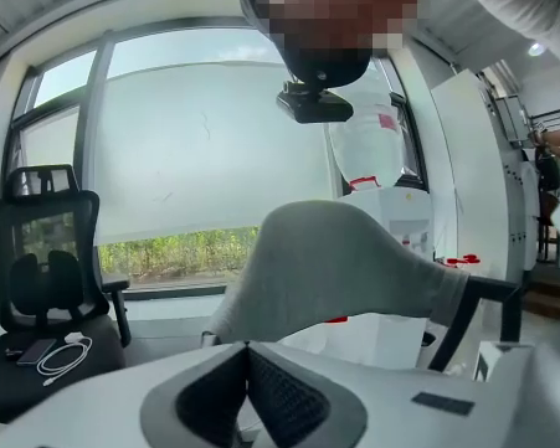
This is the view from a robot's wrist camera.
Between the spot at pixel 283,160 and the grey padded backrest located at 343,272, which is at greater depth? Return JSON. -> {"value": "spot at pixel 283,160"}
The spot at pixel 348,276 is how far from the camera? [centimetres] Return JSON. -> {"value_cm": 40.1}
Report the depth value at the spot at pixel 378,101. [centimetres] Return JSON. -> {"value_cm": 63.2}
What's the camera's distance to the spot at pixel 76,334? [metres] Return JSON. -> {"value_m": 0.298}
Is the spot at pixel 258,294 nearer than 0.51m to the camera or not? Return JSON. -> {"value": true}
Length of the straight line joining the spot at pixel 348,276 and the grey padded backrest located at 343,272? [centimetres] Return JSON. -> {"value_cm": 1.5}
